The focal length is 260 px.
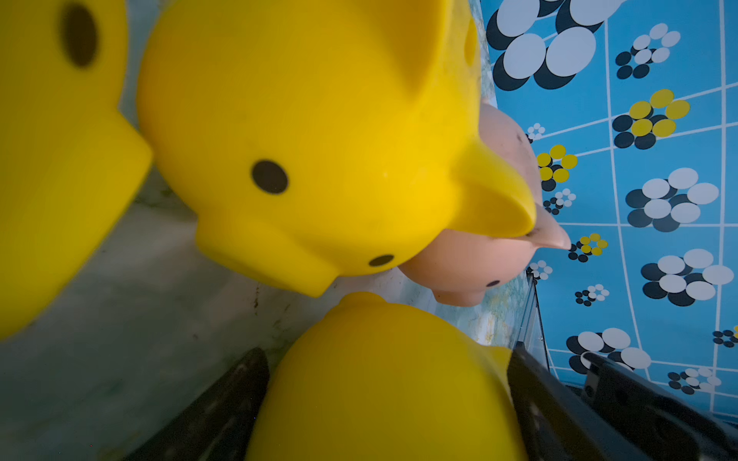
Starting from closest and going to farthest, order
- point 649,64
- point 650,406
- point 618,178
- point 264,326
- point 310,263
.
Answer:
point 310,263 < point 264,326 < point 650,406 < point 649,64 < point 618,178

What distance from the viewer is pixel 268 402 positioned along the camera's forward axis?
0.078 m

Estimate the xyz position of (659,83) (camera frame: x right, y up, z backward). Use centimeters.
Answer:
(46.7, 21.0, -43.1)

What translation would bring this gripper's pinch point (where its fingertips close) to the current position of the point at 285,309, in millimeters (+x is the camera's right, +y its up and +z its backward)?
(-42, 12, -18)

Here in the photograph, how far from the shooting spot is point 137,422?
7.5 centimetres

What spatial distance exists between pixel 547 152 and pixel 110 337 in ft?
2.176

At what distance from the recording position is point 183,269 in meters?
0.086

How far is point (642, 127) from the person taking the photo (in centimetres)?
45.6

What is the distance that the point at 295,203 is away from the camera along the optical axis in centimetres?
6.3

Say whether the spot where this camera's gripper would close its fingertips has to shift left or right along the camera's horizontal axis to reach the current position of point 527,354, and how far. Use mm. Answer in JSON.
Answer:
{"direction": "right", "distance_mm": 50}

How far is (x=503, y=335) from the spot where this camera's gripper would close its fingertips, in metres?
0.342

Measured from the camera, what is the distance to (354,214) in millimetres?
66

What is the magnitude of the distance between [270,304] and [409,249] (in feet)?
0.219

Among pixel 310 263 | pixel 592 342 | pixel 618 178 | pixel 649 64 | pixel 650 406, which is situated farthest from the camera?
pixel 592 342

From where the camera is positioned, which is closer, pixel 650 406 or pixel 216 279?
pixel 216 279

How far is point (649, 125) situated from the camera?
1.478 ft

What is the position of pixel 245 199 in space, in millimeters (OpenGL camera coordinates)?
(-33, 4, -63)

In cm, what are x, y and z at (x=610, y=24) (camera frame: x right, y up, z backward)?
(40.0, 31.5, -44.9)

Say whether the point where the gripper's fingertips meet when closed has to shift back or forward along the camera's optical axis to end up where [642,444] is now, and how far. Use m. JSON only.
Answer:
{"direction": "forward", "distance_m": 0.030}

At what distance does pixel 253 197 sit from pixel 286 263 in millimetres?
19

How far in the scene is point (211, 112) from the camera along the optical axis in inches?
2.19

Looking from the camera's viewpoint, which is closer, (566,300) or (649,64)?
(649,64)

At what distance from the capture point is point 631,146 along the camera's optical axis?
471 millimetres

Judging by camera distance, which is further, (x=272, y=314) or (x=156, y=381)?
(x=272, y=314)

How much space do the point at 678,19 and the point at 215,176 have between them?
671 millimetres

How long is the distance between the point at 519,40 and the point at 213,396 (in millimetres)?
688

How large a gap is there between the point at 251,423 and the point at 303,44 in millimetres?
112
